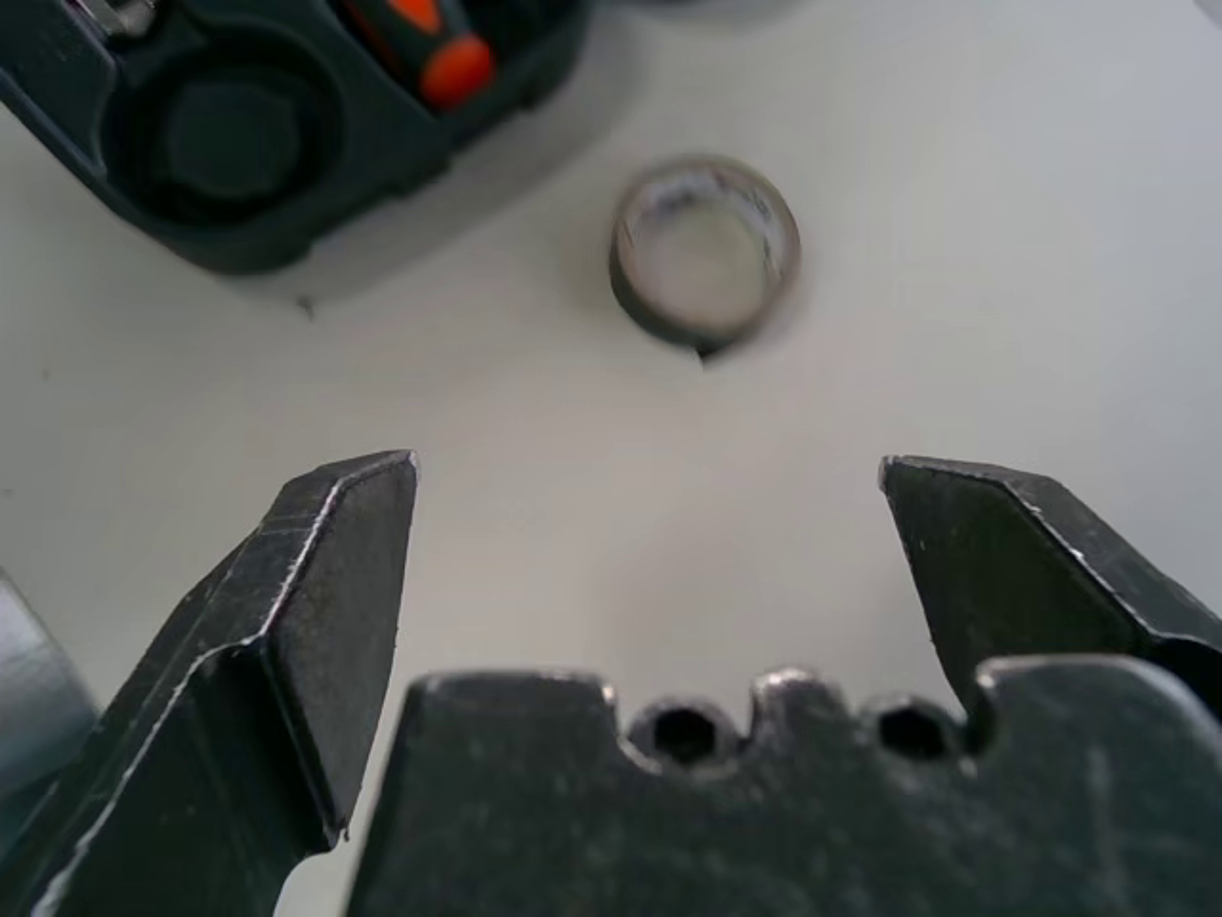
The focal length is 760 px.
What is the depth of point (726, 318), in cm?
21.0
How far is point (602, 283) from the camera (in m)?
0.214
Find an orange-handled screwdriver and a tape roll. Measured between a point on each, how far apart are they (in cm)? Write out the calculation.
Orange-handled screwdriver: at (422, 39), depth: about 19.4 cm
Tape roll: at (701, 182), depth: about 21.9 cm
Offset across the image: about 8.1 cm
Depth offset = 21.9 - 19.4 = 2.5 cm
Straight-line distance = sqrt(offset across the image^2 + depth offset^2) = sqrt(8.1^2 + 2.5^2) = 8.5 cm
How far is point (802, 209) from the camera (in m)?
0.226
